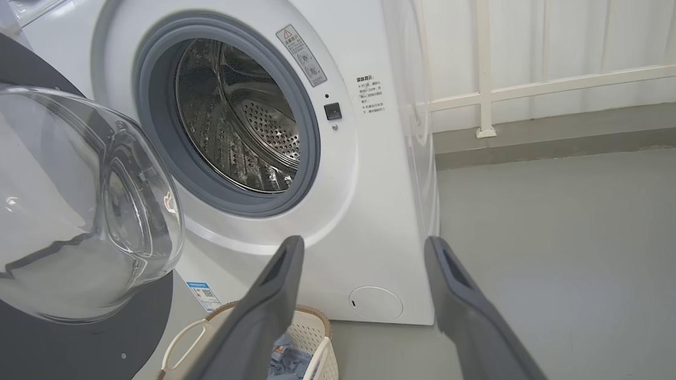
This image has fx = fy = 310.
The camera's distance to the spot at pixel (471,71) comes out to 998 mm.
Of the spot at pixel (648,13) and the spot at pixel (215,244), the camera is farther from the spot at pixel (648,13).
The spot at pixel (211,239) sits 588 mm from the camera.
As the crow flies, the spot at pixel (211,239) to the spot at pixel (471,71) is 942 mm.
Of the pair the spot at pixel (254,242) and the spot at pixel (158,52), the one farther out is the spot at pixel (254,242).
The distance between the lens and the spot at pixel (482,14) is 878 mm.
